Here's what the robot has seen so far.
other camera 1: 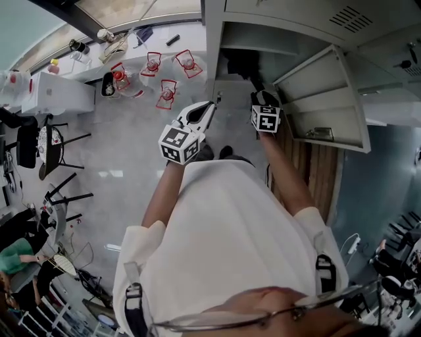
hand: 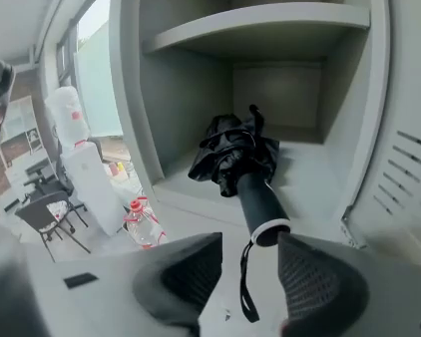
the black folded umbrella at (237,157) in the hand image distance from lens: 15.9 cm
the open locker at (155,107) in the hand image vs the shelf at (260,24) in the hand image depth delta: 13.0 cm
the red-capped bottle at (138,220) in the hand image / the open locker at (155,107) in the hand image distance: 93.6 cm
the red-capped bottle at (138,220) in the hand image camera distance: 97.1 cm
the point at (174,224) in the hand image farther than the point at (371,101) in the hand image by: 19.0 cm
